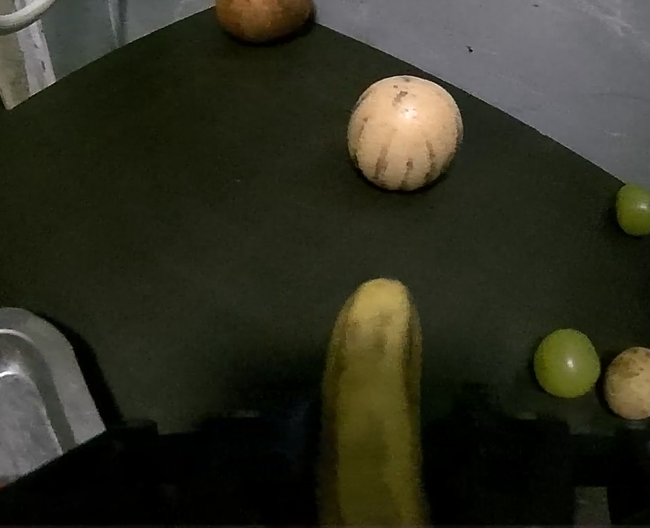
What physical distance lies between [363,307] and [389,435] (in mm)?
43

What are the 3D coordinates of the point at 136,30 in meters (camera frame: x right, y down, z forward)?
(-0.219, -0.261, 0.504)

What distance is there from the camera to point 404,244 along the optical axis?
8.46 inches

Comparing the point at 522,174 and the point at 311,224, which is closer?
the point at 311,224

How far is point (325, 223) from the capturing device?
8.66 inches

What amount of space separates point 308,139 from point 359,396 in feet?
0.52

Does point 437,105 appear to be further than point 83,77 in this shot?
No

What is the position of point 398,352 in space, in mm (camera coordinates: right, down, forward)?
(20, 25, 141)

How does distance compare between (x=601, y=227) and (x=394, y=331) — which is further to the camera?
(x=601, y=227)

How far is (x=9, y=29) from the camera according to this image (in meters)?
0.35

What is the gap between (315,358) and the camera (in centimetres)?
18.1

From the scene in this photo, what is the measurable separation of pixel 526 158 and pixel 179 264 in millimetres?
186

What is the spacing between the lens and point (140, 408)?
0.17 metres

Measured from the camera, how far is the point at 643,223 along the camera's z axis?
21.5 cm

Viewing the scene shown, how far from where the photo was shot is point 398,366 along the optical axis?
13.8 cm

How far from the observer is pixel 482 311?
0.20 m

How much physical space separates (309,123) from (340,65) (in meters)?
0.06

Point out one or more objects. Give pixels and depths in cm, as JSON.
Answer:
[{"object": "pale striped melon", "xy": [405, 133], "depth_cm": 20.4}, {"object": "small tan fruit", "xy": [636, 383], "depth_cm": 15.2}, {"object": "black mat", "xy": [142, 208], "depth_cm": 22.0}, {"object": "yellow banana", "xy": [375, 407], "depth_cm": 13.0}]
